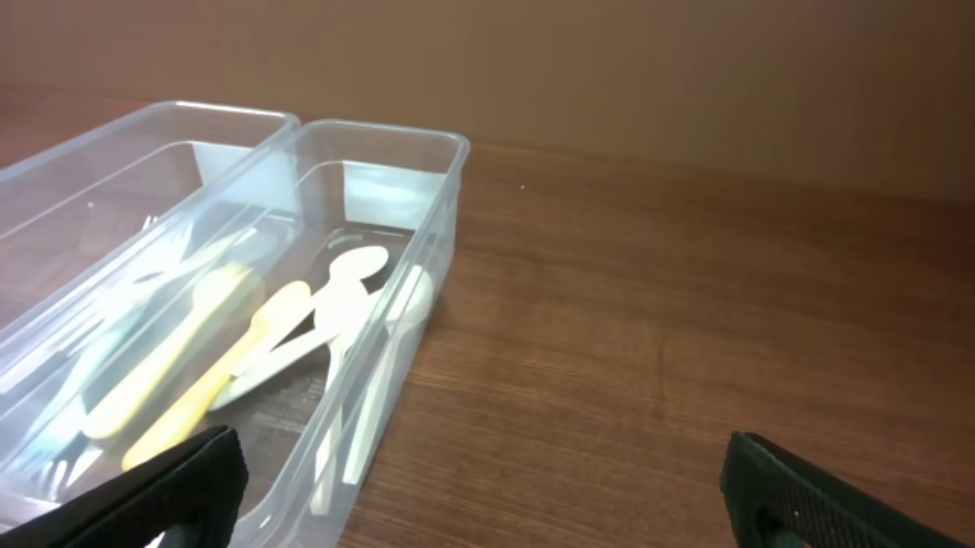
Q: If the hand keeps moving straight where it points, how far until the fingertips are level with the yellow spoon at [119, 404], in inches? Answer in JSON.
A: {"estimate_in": 5.9}
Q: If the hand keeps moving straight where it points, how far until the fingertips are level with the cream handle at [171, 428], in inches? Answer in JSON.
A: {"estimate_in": 4.9}
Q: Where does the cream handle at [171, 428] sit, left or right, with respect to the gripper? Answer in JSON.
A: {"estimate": "left"}
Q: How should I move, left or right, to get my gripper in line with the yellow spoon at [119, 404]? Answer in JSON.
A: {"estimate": "left"}
